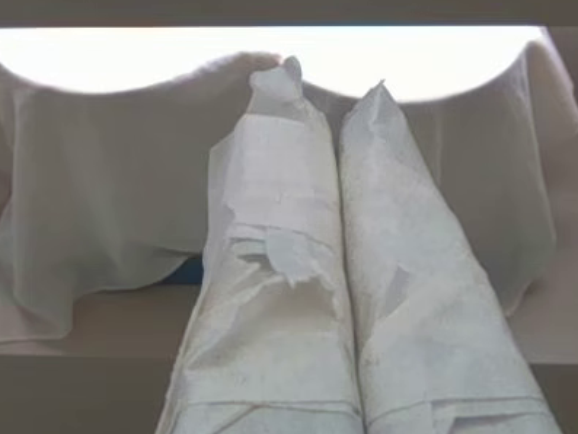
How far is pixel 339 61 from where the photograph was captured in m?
0.789

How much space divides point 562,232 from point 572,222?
0.019 metres

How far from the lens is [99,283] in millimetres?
927

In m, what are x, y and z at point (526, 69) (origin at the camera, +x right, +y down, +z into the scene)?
(0.205, -0.130, 0.835)

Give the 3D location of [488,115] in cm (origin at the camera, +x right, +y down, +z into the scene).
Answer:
(16.4, -8.5, 79.8)

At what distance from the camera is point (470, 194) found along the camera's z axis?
83.2cm

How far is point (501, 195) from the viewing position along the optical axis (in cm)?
85.1

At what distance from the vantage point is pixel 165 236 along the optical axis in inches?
34.89

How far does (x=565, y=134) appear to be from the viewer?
2.935 ft

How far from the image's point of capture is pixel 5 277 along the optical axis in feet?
3.060

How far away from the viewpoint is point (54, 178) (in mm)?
844

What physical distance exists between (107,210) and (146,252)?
0.063 meters

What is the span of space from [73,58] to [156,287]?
9.91 inches

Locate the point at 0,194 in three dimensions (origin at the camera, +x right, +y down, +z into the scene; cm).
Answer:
(-32.2, -2.5, 103.2)

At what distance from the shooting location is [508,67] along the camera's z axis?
2.586 ft
